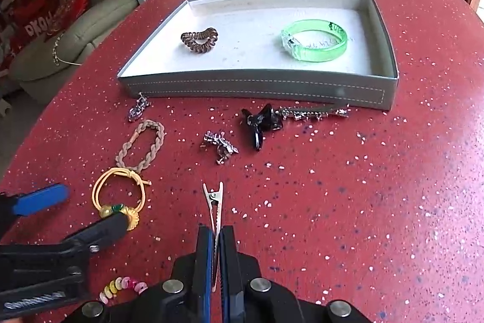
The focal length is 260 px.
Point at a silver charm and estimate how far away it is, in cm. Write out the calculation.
Position in the image: (225, 150)
Endpoints: (209, 130), (228, 158)
Size in the image = √((228 - 209)² + (158 - 130)²) = 34 px
Actual size ≈ 2.9 cm
Distance = focal length × actual size / size in the image = 260 × 2.9 / 34 = 22.2 cm
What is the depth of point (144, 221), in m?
0.204
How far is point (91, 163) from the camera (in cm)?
26.8
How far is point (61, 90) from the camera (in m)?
0.427
